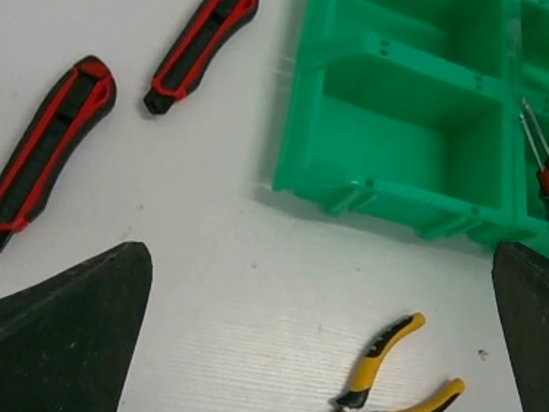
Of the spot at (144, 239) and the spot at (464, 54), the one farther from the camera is the spot at (464, 54).
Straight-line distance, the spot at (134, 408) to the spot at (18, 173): 6.7 inches.
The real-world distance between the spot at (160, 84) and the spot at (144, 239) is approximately 4.6 inches.
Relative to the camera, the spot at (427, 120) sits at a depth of 19.8 inches.
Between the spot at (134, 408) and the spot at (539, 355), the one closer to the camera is the spot at (539, 355).
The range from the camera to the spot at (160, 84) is 17.3 inches.
